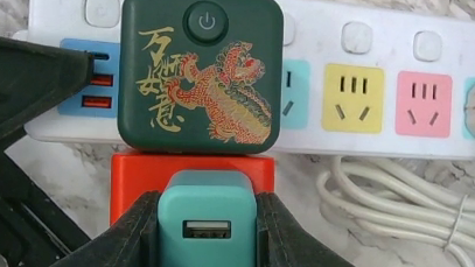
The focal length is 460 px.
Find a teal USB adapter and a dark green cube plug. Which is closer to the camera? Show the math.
Teal USB adapter: pixel (205, 208), depth: about 11.9 cm
Dark green cube plug: pixel (200, 86), depth: about 15.4 cm
Depths: 11.9 < 15.4
Answer: teal USB adapter
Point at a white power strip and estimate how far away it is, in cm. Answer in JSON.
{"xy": [376, 79], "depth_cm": 21.9}
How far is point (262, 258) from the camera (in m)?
0.118
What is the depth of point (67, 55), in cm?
18.3
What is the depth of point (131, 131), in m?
0.153
